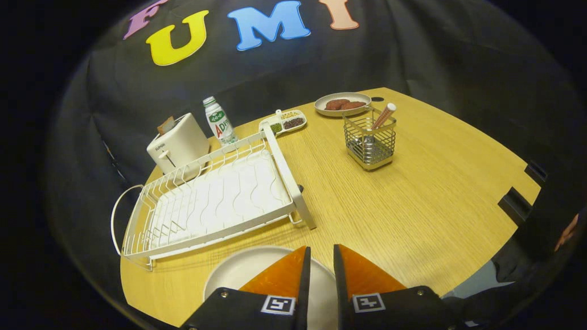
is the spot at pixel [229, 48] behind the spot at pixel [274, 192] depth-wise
yes
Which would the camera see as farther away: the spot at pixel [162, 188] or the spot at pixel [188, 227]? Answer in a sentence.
Of the spot at pixel [162, 188] and the spot at pixel [188, 227], the camera is farther from the spot at pixel [162, 188].
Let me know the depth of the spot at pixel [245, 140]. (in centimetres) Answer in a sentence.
Along the camera's viewing axis, the spot at pixel [245, 140] is 41.2 centimetres out.
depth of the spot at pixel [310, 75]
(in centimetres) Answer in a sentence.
The distance between the lens and the spot at pixel [310, 75] is 80.0 centimetres.
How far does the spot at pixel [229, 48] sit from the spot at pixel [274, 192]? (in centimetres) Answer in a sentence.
The straight-line distance between the spot at pixel [274, 192] and the spot at pixel [229, 48] is 76.0 centimetres.
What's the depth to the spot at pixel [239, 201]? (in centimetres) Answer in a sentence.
The camera depth at the spot at pixel [239, 201] is 34.7 centimetres.
